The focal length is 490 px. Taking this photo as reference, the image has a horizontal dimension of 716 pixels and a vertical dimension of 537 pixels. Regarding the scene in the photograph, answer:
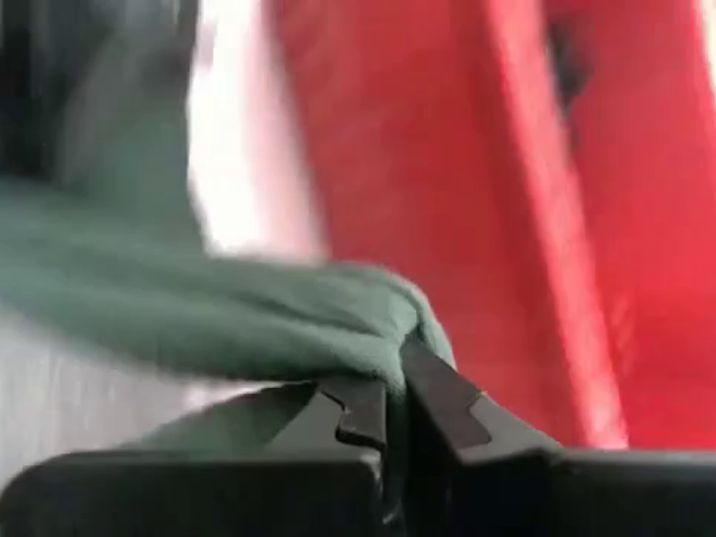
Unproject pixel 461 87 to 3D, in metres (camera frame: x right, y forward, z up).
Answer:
(0.058, 0.276, 0.102)

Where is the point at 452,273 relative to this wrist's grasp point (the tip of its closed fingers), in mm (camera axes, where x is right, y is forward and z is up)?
(54, 201, 16)

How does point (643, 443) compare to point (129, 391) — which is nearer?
point (129, 391)

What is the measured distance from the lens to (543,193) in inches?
9.94

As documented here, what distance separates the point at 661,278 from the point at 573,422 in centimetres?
40.9

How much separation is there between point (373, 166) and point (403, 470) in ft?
0.901

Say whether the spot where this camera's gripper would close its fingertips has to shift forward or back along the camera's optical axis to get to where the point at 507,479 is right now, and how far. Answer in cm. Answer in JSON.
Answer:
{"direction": "back", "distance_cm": 6.2}

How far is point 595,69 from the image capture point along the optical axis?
0.582 m

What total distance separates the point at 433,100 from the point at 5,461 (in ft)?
0.985

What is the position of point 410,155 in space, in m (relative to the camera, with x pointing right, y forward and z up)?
(0.033, 0.313, 0.072)

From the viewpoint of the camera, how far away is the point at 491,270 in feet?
0.949

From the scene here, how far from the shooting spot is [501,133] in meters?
0.260

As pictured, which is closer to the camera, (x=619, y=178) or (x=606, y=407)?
(x=606, y=407)

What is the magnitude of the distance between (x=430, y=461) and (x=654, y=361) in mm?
642

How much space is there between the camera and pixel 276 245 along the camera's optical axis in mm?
374

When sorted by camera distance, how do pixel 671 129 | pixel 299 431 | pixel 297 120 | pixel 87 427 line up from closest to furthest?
1. pixel 299 431
2. pixel 87 427
3. pixel 297 120
4. pixel 671 129

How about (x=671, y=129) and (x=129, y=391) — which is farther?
(x=671, y=129)

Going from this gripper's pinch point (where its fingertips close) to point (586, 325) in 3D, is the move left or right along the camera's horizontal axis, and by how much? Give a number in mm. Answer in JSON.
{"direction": "right", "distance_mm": 115}

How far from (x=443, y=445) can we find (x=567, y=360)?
215mm

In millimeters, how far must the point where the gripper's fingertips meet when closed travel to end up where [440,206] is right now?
210

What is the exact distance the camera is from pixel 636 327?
0.607 m

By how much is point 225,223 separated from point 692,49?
20.29 inches

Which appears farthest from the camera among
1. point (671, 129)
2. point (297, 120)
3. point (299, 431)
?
point (671, 129)

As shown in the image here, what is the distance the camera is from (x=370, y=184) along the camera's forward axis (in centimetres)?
33.9

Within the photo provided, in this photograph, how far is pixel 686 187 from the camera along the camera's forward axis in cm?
54.5

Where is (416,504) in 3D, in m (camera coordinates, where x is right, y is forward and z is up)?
(0.009, 0.077, -0.038)

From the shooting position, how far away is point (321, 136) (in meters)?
0.360
